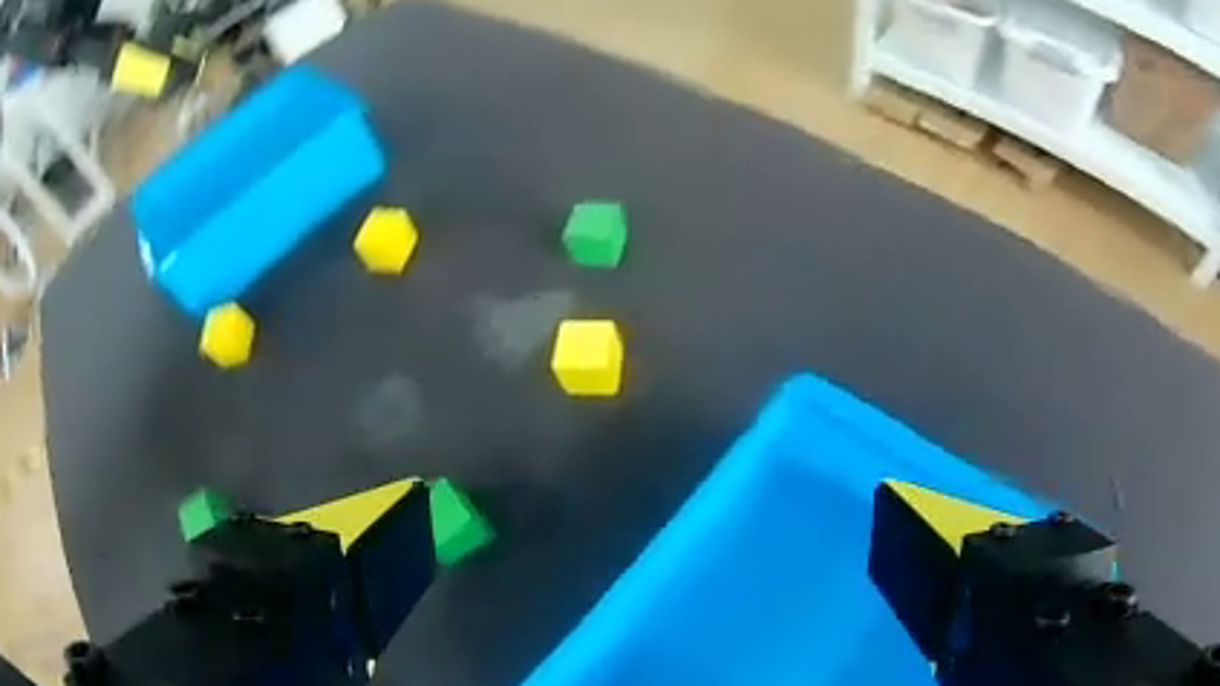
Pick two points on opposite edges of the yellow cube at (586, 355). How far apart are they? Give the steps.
Physical span ~ 4.2 cm
Endpoints: (586, 321), (586, 396)
Span in pixels = 396 - 321 = 75 px
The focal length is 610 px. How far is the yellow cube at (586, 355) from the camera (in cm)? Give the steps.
Depth = focal length * physical span / span in pixels = 610 * 4.2 / 75 = 34.2 cm
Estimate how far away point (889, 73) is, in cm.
148.5
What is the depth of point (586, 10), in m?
2.160
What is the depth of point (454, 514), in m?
0.269
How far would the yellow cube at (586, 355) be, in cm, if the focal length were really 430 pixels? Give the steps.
Depth = focal length * physical span / span in pixels = 430 * 4.2 / 75 = 24.1 cm
